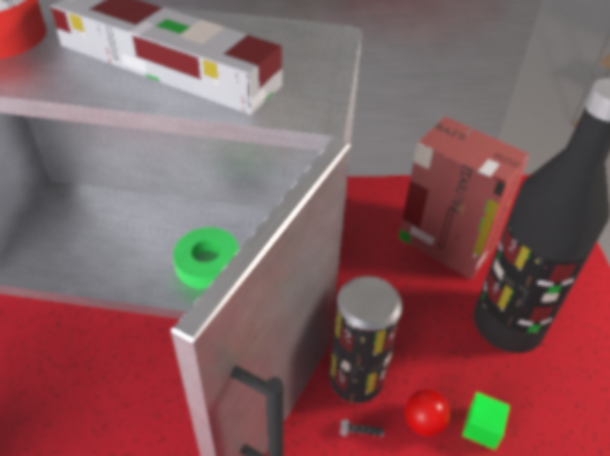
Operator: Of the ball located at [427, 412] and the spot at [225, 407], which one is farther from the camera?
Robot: the ball located at [427, 412]
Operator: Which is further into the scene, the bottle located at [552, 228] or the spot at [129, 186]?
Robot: It's the spot at [129, 186].
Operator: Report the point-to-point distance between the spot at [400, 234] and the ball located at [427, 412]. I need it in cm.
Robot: Around 23.3 cm.
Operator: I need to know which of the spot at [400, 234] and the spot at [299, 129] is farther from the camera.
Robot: The spot at [400, 234] is further.
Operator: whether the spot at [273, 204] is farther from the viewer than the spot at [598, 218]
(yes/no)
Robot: yes
